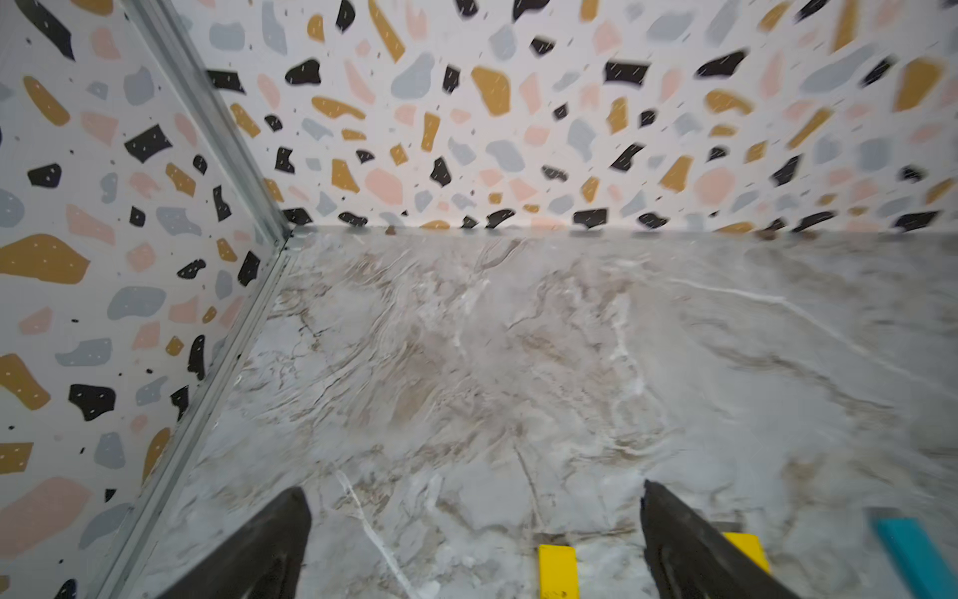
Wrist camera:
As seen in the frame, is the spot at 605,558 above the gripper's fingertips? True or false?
False.

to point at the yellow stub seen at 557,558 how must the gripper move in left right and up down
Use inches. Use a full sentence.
The sideways and vertical offset from the gripper's axis to the yellow stub seen at 557,558 is 2.7 inches right and 8.3 inches down.

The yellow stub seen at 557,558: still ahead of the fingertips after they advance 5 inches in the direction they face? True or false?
false

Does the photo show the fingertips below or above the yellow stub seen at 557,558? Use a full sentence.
In the photo, the fingertips are above the yellow stub seen at 557,558.

